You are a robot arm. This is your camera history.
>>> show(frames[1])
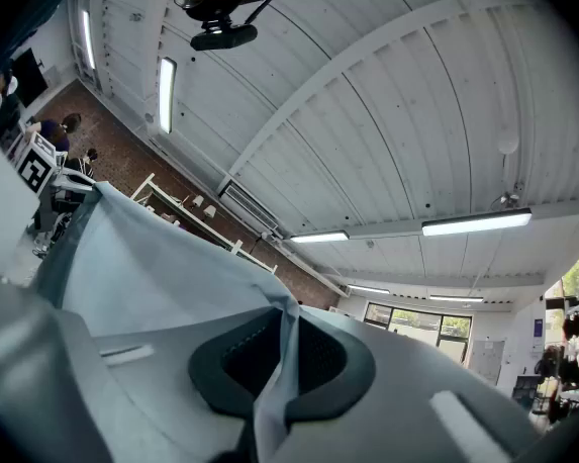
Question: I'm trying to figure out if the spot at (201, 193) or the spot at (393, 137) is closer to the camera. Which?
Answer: spot at (393, 137)

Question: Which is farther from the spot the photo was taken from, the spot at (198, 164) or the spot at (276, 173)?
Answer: spot at (198, 164)

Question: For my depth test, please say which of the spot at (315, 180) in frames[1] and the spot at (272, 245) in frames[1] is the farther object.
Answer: spot at (272, 245) in frames[1]

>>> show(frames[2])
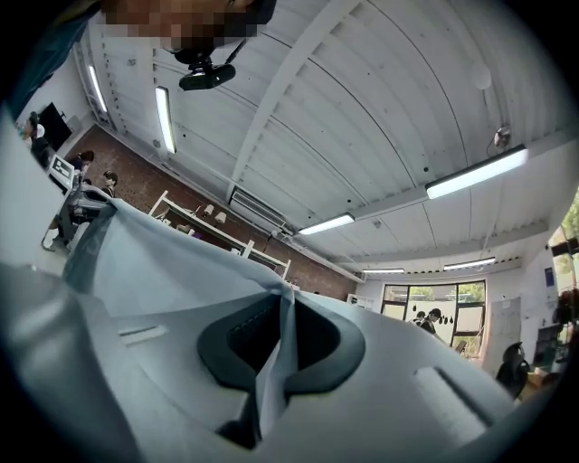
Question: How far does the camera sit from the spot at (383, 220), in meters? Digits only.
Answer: 2.08

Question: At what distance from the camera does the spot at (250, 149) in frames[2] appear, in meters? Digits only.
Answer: 1.69

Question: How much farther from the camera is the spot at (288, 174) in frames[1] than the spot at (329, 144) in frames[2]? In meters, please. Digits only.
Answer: 0.71

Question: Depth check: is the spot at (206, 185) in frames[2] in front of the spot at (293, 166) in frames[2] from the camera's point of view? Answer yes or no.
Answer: no

